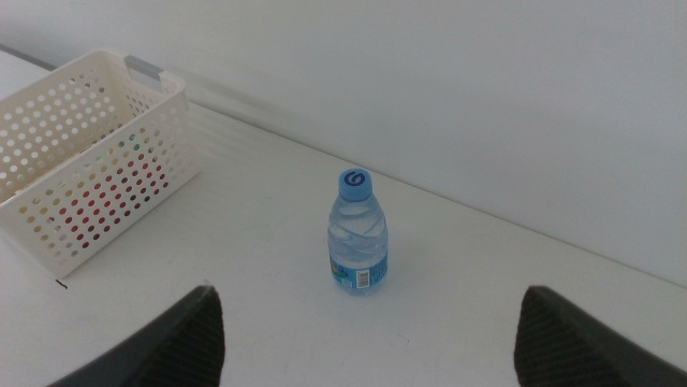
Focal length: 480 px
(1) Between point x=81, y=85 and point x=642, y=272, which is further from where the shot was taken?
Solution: point x=81, y=85
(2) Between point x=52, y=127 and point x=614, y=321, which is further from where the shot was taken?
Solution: point x=52, y=127
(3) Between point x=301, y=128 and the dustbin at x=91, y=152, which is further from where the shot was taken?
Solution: point x=301, y=128
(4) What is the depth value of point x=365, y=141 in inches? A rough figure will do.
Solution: 26 in
